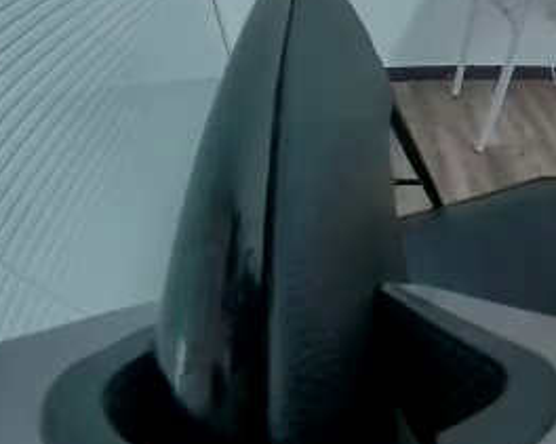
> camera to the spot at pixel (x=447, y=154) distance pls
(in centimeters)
The spot at pixel (x=447, y=154) has a depth from the camera of 110.4 cm.
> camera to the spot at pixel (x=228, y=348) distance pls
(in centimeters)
The spot at pixel (x=228, y=348) has a depth from the camera of 7.3 cm.
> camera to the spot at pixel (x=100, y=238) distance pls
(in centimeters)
The spot at pixel (x=100, y=238) has a depth from the camera of 56.2 cm.
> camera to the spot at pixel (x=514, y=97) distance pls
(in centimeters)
The spot at pixel (x=514, y=97) has a depth from the camera of 119.4 cm.
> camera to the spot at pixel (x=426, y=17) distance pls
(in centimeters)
The spot at pixel (x=426, y=17) has a depth from the camera of 104.7 cm.
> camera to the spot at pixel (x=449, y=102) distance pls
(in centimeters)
The spot at pixel (x=449, y=102) has a depth from the camera of 123.7 cm.
